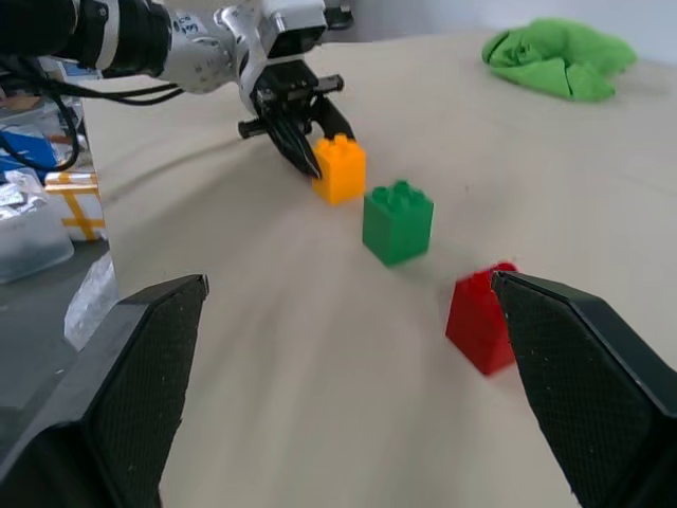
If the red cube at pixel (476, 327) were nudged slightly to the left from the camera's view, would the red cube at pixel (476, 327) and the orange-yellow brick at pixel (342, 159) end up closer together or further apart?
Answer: Closer together.
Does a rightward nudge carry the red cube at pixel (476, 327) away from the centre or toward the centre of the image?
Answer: Away from the centre.
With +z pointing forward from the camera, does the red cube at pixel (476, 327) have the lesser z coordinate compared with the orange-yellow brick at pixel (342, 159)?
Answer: Yes.
